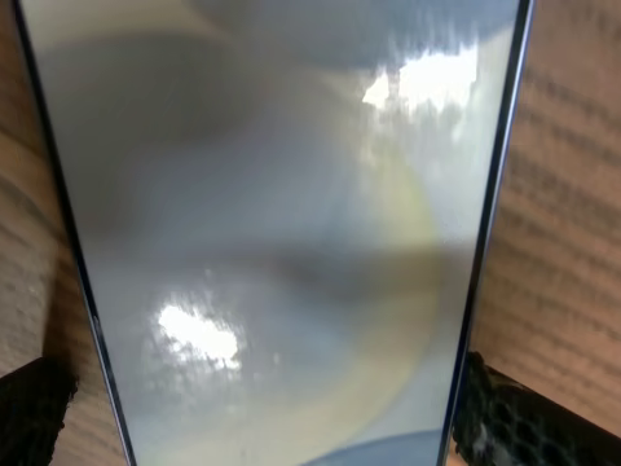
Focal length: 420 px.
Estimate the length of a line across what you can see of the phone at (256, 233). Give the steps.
Actual size ~ 8.4 cm
Edges: (69, 233), (488, 233)
Size in pixels = 488 - 69 = 419 px
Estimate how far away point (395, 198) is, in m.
0.079
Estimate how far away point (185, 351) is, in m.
0.092
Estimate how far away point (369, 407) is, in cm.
9.8
